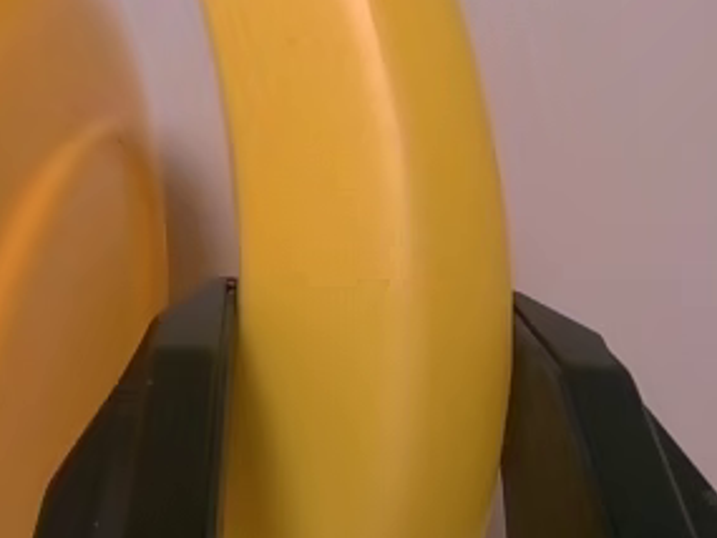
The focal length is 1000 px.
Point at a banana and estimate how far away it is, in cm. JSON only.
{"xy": [371, 365], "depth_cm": 10.3}
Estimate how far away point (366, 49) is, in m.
0.101
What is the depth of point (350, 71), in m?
0.102
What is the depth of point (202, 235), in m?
0.266
